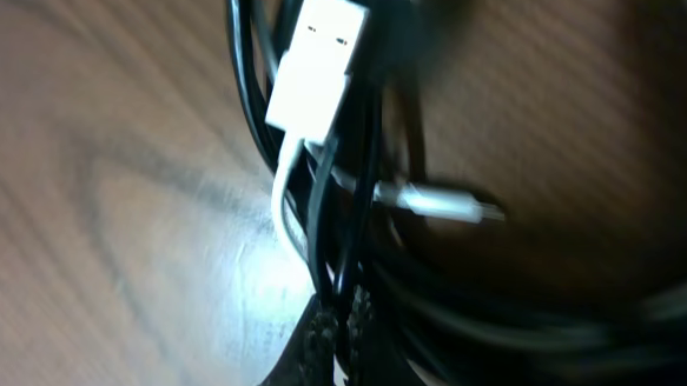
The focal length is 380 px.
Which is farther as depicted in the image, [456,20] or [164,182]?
[164,182]

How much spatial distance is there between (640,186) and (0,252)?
23.0 cm

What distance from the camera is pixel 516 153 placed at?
10.5cm

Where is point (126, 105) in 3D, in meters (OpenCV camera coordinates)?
(-0.078, -0.032, 0.135)

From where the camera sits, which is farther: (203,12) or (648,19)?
(203,12)

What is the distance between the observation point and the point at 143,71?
132mm

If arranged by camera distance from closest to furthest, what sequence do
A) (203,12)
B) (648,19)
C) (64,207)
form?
(648,19) < (203,12) < (64,207)

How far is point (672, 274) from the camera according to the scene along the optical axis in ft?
0.323

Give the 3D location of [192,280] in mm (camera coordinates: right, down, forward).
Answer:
(-54, 31, 133)

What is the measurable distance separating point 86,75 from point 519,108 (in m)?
0.149

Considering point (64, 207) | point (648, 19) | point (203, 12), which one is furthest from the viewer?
point (64, 207)

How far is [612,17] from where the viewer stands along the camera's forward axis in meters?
0.097

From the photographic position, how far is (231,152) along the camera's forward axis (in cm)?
12.6

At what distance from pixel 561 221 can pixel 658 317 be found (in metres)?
0.032

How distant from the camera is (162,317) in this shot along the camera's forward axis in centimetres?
13.8

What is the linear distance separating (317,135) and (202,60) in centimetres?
6.2

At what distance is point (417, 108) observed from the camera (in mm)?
110

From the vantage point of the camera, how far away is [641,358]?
3.94 inches

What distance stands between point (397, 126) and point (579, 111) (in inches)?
1.84

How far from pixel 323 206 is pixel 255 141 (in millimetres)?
33

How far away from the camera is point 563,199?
0.103 meters

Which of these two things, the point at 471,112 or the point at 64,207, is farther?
the point at 64,207

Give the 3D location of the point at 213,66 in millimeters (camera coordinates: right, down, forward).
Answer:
(-43, -42, 125)
